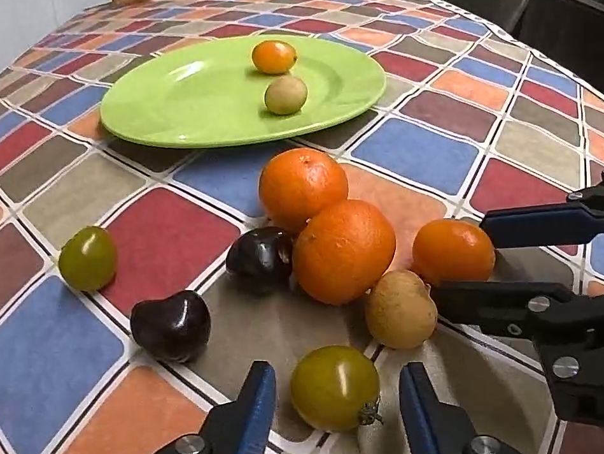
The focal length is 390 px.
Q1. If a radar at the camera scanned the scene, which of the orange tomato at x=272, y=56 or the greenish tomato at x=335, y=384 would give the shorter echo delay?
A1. The greenish tomato

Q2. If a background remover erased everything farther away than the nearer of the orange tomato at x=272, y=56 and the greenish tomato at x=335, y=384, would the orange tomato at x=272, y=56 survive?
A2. No

